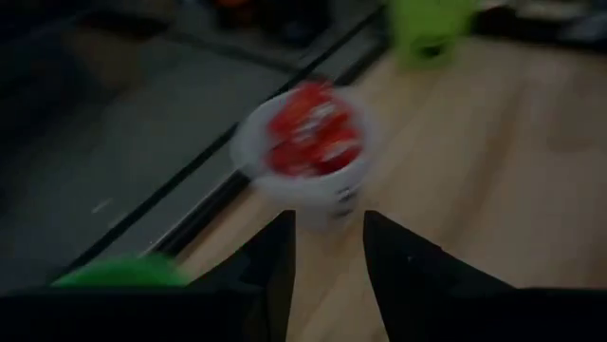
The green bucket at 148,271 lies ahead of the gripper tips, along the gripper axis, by 8.7 centimeters.
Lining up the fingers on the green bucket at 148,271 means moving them 12.4 centimeters left and 8.6 centimeters down.
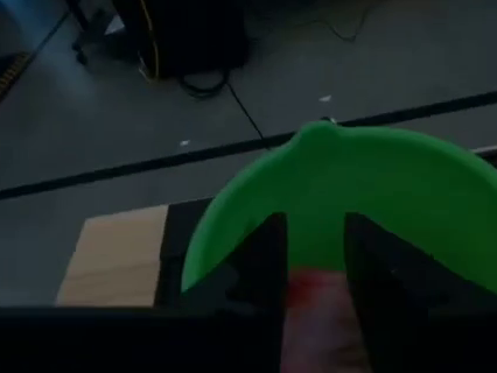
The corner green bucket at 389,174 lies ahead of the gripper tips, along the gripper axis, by 11.6 centimeters.
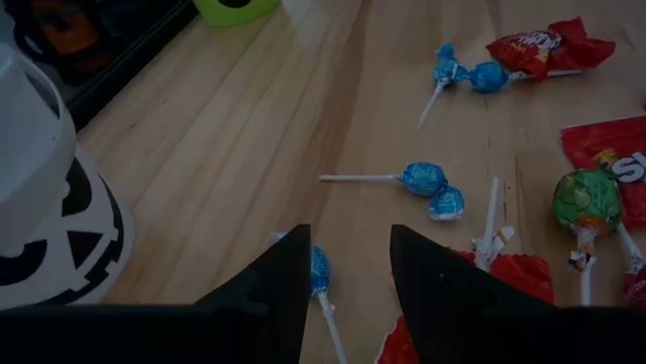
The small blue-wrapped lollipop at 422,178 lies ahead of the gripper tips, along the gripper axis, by 7.9 centimeters.
